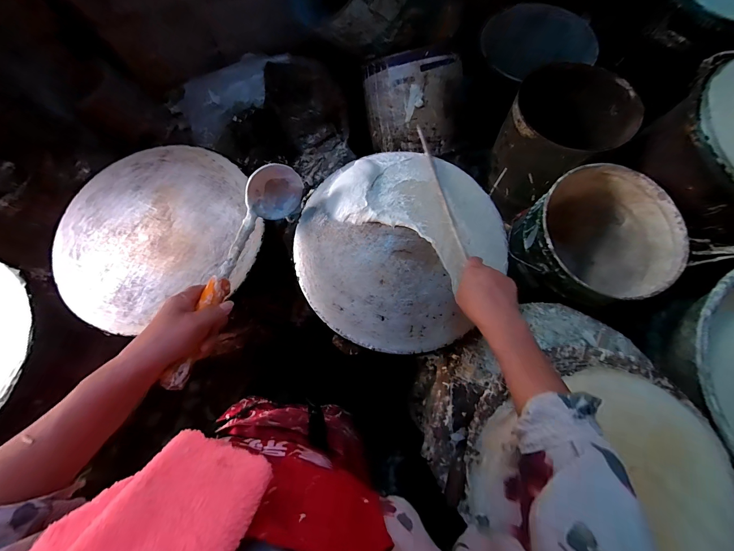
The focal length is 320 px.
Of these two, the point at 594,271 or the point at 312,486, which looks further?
the point at 594,271

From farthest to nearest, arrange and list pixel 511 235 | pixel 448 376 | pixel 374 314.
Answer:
pixel 511 235 > pixel 448 376 > pixel 374 314

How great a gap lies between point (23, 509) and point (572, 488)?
1.494 ft

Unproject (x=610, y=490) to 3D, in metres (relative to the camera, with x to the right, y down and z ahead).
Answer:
(0.203, 0.180, 0.267)

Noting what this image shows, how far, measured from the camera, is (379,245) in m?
0.559

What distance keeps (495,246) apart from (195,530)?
1.768 ft

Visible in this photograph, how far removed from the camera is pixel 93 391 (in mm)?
303

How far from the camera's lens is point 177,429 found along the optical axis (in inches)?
48.78

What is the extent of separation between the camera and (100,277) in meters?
0.555

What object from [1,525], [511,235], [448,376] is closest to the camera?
[1,525]

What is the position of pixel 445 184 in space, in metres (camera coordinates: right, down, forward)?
(0.149, -0.171, 0.605)

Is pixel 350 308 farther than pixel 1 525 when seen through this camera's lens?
Yes

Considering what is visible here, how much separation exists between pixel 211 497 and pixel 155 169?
622mm

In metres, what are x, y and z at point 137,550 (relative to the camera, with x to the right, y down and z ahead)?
(-0.120, 0.144, 0.168)

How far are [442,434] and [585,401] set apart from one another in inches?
12.68

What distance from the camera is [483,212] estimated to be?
59.1 cm

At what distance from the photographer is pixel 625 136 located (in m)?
0.732

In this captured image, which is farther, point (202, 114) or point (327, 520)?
point (202, 114)

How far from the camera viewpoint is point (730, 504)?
0.463 meters

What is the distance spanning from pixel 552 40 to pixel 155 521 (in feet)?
4.353

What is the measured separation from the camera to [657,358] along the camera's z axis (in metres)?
0.714

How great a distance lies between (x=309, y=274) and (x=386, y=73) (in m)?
0.567

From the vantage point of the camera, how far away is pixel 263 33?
852mm
